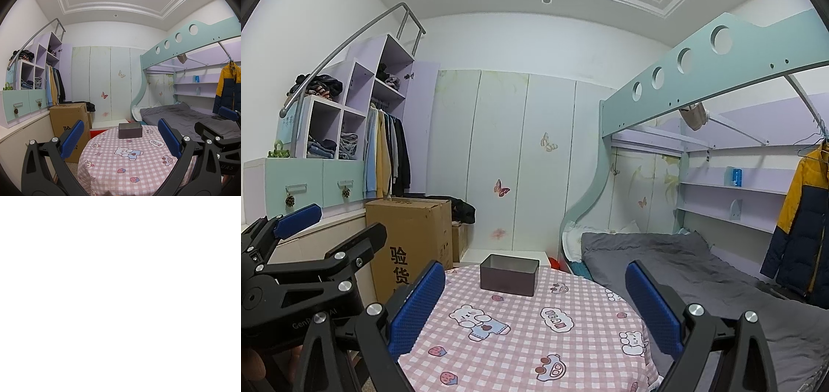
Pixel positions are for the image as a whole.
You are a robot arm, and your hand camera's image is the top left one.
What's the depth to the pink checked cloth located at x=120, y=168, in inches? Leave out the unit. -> 10.5
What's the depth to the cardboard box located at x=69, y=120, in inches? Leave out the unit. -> 35.5
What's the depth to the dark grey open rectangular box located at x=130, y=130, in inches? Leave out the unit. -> 20.0
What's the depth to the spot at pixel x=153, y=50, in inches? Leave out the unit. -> 51.2
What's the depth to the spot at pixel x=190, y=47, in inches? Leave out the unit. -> 25.1
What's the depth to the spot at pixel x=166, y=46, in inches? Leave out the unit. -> 41.1
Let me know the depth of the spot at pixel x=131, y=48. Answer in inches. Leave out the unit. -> 70.0
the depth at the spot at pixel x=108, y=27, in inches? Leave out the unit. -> 66.1
